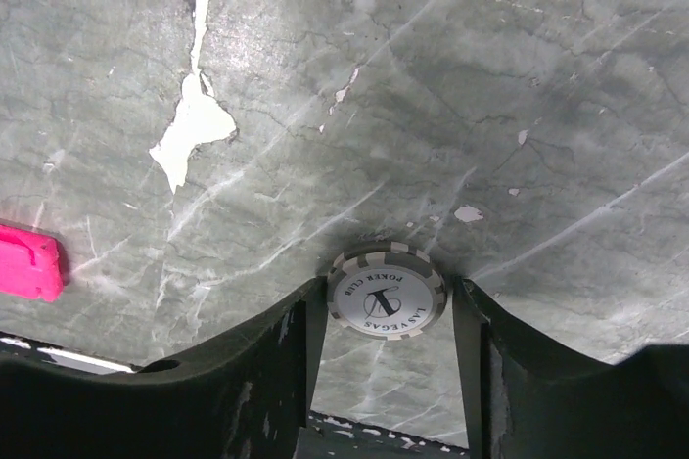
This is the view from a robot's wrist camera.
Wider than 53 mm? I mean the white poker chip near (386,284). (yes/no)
No.

